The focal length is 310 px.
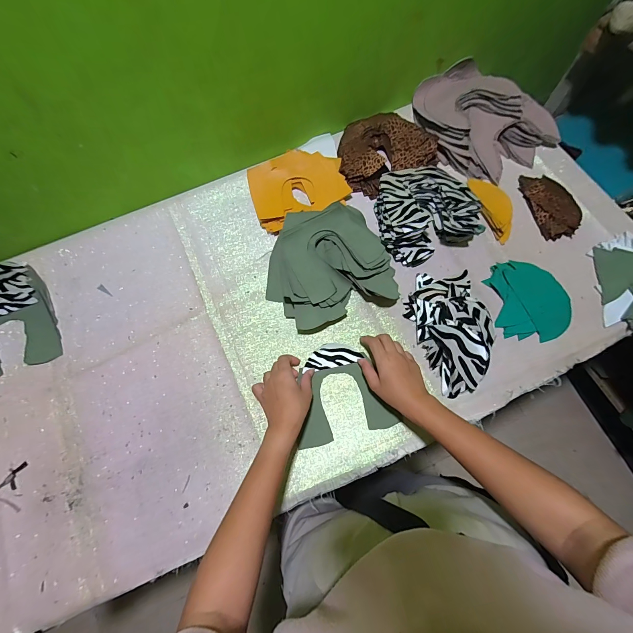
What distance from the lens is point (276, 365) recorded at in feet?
1.567

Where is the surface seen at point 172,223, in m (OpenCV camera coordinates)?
(-0.284, -0.183, 0.618)

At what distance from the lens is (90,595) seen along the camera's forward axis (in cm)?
41.6

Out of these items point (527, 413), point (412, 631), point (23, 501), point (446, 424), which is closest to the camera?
point (412, 631)

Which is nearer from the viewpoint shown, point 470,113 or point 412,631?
point 412,631

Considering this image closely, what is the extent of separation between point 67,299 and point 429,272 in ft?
2.177

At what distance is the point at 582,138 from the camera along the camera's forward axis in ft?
2.609

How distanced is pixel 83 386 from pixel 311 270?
424mm

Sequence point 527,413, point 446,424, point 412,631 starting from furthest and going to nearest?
point 527,413, point 446,424, point 412,631

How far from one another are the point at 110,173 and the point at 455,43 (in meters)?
0.702

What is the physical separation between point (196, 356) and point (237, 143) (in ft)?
1.336

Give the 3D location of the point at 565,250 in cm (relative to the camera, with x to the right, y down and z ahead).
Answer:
(44.5, -11.8, 55.8)

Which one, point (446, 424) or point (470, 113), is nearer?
point (446, 424)

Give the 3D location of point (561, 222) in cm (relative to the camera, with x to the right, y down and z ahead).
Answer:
(44.0, -16.9, 55.9)

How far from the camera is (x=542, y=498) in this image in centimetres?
31.0

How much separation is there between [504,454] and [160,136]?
68.2 cm

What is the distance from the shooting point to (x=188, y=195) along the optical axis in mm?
640

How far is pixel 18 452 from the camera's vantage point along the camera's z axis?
0.480 meters

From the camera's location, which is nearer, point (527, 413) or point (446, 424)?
point (446, 424)

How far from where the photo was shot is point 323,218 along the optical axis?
54.2 centimetres

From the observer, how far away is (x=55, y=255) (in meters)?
0.598

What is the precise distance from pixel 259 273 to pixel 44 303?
394mm

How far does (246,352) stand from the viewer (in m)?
0.527
